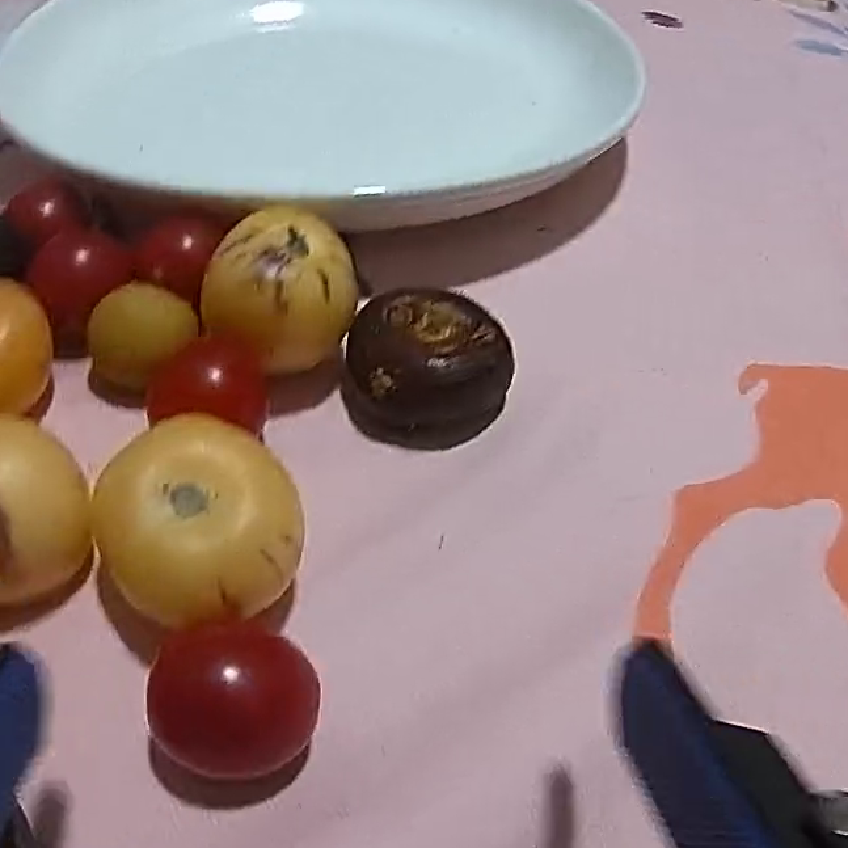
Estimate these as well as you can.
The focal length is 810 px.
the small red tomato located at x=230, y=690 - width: 3.0 cm
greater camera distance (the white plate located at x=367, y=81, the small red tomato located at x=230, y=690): the white plate
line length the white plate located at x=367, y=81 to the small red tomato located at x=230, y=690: 26.5 cm
